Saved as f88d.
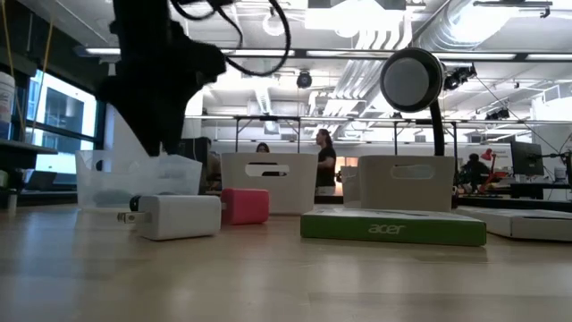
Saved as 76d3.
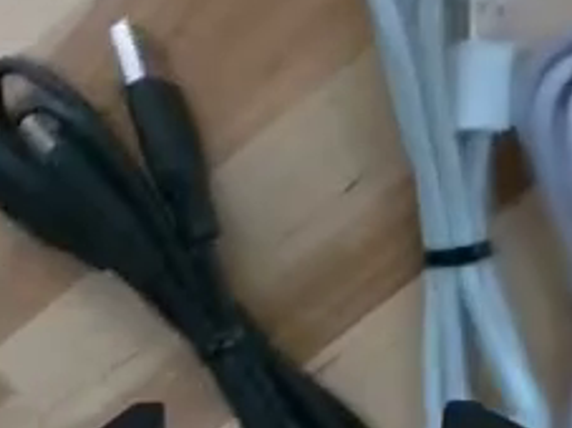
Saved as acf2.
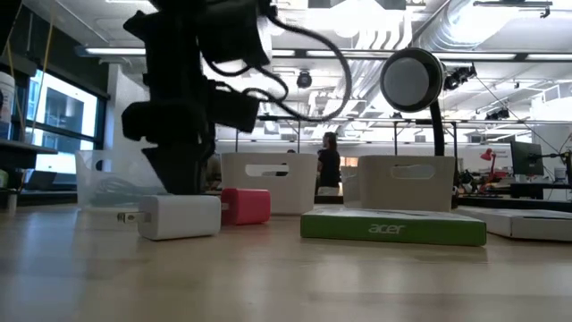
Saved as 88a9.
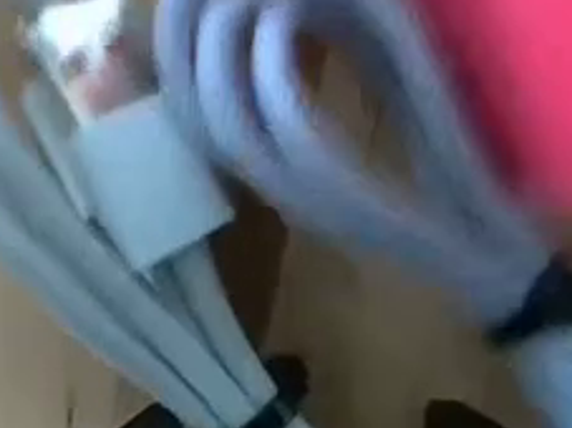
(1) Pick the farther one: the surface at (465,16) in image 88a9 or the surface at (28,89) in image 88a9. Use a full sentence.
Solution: Of the surface at (465,16) in image 88a9 and the surface at (28,89) in image 88a9, the more remote from the camera is the surface at (28,89) in image 88a9.
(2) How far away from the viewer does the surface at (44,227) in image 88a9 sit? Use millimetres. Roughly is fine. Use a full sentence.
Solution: The surface at (44,227) in image 88a9 sits 92 millimetres from the camera.
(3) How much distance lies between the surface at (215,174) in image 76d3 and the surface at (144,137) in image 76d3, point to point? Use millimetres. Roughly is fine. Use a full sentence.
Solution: In the real scene, the surface at (215,174) in image 76d3 and the surface at (144,137) in image 76d3 are separated by 18 millimetres, point to point.
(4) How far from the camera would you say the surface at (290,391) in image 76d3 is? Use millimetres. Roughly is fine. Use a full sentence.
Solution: The photo places the surface at (290,391) in image 76d3 at a depth of 168 millimetres.
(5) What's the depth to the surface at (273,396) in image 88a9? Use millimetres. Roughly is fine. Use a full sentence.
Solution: The camera sees the surface at (273,396) in image 88a9 at a depth of 97 millimetres.
